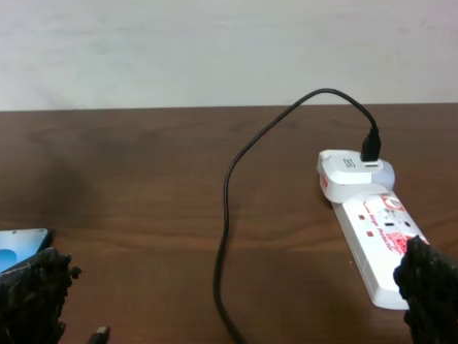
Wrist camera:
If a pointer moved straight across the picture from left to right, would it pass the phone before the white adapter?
Yes
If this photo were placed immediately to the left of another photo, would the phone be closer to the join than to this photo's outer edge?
No
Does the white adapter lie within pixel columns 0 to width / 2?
No
